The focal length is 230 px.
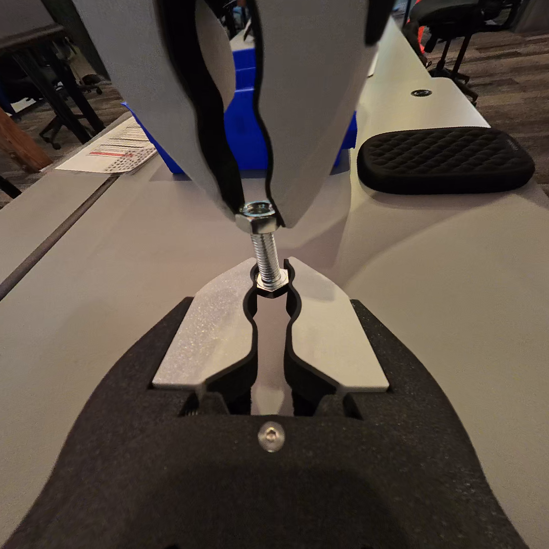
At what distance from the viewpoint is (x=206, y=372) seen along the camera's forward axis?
0.217 ft

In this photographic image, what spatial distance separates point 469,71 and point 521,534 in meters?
3.38

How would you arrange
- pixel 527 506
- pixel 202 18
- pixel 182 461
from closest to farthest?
pixel 182 461 → pixel 202 18 → pixel 527 506

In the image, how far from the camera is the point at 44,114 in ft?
10.76

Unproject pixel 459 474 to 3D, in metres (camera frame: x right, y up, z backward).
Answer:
(0.038, -0.041, -0.048)

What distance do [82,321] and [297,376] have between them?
0.25m

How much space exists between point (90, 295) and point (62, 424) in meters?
0.12

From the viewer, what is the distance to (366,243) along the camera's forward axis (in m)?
0.24

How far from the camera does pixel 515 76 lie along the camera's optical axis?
6.476 feet

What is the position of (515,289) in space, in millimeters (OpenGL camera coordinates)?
(198, -13, -189)

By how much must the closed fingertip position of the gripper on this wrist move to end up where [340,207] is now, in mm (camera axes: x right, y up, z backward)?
(80, 73, -133)

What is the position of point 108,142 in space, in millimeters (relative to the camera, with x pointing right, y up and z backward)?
(-355, 282, -493)

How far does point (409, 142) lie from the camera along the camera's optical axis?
308 millimetres

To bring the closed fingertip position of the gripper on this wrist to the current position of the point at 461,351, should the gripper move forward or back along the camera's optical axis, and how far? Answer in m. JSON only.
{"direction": "forward", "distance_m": 0.023}

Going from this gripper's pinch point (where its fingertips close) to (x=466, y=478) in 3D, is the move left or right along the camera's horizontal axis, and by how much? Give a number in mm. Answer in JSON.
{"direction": "right", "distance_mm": 40}

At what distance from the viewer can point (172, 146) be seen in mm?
73

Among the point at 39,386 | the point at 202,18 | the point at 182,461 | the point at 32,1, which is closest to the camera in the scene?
the point at 182,461

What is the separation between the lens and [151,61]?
57 mm

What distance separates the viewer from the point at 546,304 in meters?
0.18

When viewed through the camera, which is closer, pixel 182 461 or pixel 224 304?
pixel 182 461

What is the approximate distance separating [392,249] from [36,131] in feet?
14.72

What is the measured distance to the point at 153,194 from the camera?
0.35 m

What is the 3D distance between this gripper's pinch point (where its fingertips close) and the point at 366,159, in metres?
0.24

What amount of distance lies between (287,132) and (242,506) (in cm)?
8.0

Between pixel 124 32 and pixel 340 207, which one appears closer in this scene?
pixel 124 32

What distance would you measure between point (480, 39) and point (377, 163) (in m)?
4.13

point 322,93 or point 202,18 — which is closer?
point 322,93
